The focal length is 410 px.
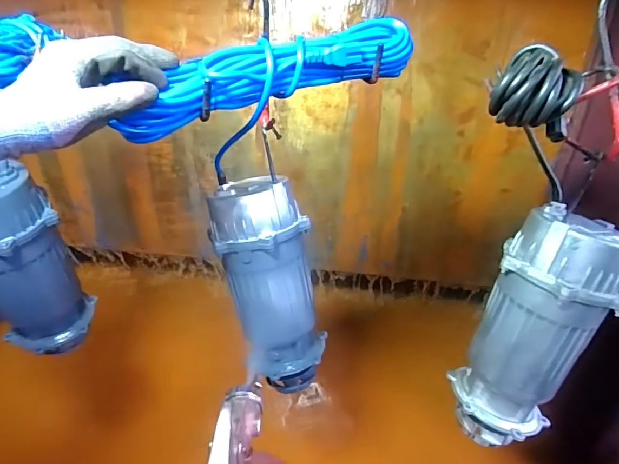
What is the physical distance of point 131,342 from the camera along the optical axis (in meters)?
1.542

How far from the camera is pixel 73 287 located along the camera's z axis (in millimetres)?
733

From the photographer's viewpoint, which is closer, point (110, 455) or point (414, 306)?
point (110, 455)

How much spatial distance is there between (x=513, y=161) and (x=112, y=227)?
1.415m

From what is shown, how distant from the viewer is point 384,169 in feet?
4.383

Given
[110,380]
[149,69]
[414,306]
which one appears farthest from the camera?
[414,306]

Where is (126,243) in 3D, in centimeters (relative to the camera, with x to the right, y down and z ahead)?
(-71.3, 4.3, 160.8)

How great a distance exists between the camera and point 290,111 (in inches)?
50.36

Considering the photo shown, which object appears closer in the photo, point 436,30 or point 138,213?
point 436,30

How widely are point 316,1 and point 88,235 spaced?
3.876 feet

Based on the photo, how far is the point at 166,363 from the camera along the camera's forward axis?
1.497 meters

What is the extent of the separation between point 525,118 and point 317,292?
148.8 cm

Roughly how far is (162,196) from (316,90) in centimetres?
67.0

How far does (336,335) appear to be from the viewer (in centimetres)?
167.1

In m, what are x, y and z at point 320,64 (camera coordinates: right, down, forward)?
(0.012, -0.193, 0.472)

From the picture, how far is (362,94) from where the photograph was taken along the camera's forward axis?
1.238 meters

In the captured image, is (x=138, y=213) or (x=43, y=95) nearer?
(x=43, y=95)

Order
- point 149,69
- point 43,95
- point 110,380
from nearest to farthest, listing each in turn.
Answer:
point 43,95, point 149,69, point 110,380

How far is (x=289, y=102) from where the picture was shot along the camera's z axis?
126.7 centimetres

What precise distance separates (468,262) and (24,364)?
60.37 inches

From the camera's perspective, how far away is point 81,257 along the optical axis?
182.9cm

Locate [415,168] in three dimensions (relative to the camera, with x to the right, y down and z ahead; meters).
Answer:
(0.336, -0.202, 1.308)

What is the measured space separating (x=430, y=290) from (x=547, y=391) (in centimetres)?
124.9
